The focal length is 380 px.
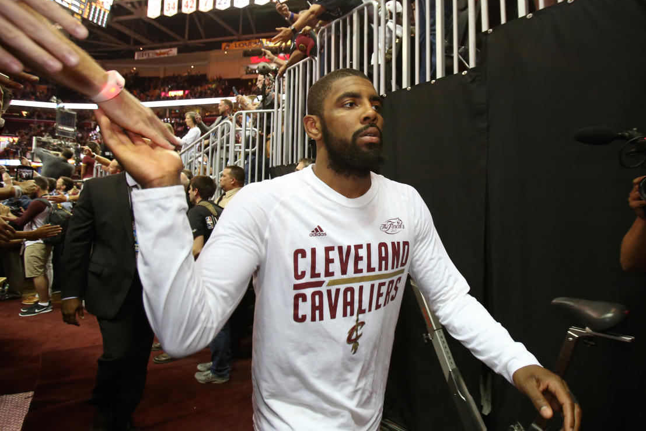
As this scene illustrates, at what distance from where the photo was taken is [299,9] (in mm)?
22252

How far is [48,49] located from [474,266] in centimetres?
254

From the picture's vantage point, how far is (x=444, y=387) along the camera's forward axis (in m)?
2.85

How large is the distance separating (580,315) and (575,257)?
2.11 ft

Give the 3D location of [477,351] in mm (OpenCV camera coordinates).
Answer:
(593, 521, 1491)

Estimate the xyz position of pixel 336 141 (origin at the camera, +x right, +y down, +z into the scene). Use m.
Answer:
(0.06, -0.32, 1.68)

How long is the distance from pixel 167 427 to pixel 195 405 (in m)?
0.39

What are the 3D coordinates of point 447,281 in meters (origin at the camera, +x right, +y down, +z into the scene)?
(0.53, 0.28, 1.65)

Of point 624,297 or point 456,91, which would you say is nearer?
point 624,297

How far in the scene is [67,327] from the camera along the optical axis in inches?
231

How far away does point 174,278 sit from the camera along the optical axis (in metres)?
0.92

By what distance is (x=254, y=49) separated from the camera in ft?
92.9

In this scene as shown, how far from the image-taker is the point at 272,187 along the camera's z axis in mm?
1440

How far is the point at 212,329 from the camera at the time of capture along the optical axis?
104 centimetres

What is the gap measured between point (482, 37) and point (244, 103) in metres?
6.45

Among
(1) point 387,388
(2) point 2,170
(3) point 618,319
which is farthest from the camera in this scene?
(2) point 2,170

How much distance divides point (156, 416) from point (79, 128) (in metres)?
37.1

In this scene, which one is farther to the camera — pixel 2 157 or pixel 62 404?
pixel 2 157

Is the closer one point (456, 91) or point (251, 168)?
point (456, 91)

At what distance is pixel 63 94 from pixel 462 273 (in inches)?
1612

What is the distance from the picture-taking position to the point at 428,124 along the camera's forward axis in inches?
119

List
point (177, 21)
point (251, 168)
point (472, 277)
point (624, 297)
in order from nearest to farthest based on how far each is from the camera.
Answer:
point (624, 297), point (472, 277), point (251, 168), point (177, 21)

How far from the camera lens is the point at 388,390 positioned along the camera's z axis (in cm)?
350
